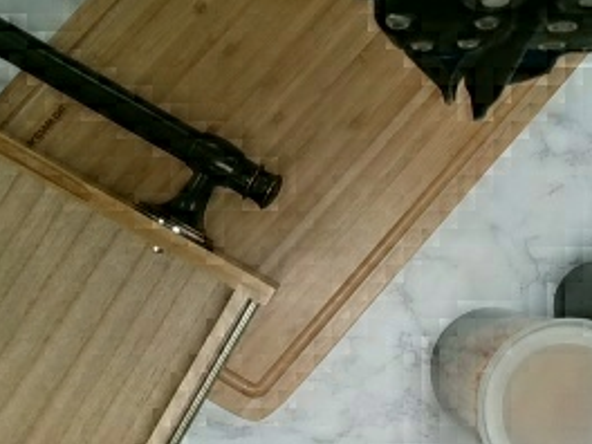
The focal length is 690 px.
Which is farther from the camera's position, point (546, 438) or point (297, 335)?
point (297, 335)

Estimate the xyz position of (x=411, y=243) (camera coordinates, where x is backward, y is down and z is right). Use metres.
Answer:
(-0.502, 0.016, 0.085)

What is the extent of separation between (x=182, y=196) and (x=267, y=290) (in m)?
0.079

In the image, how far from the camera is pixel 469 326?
1.533 ft

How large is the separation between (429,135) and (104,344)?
0.894 feet

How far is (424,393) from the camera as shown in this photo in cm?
50.6

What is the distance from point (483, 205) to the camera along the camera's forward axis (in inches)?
20.21

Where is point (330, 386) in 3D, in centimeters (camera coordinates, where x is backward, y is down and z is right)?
(-50.7, 12.1, 2.6)

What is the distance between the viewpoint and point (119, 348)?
47.8 cm

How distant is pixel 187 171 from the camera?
50.3cm

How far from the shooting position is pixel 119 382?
1.561ft

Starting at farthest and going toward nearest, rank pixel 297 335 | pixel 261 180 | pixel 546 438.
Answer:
pixel 297 335 > pixel 261 180 > pixel 546 438

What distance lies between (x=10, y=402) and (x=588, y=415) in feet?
1.194

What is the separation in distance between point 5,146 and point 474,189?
0.319 metres

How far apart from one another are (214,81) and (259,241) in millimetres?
120

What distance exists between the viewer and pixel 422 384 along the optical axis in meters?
0.507

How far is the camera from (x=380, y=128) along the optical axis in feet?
1.658

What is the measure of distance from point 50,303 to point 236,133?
0.568ft

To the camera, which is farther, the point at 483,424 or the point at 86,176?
the point at 86,176

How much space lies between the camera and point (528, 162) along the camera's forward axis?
1.690 feet

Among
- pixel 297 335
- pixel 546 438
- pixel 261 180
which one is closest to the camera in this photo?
pixel 546 438

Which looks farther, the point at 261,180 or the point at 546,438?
the point at 261,180

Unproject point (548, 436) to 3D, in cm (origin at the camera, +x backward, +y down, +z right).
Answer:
(-36.2, 11.4, 13.4)
